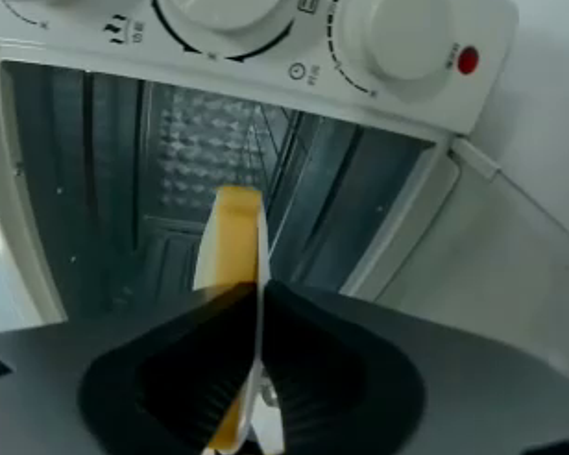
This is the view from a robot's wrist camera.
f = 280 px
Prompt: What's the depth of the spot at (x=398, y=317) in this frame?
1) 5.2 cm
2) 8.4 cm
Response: 2

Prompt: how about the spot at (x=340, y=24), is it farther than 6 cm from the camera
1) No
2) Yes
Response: 2

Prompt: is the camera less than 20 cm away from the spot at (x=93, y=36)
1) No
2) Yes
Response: 2

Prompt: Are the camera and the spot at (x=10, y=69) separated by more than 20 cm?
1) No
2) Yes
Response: 1

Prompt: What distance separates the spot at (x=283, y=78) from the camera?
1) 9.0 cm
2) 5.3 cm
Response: 1

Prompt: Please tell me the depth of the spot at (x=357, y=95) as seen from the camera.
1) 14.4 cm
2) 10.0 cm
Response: 2

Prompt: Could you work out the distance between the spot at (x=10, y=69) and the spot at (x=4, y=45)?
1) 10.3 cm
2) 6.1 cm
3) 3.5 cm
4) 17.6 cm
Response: 3

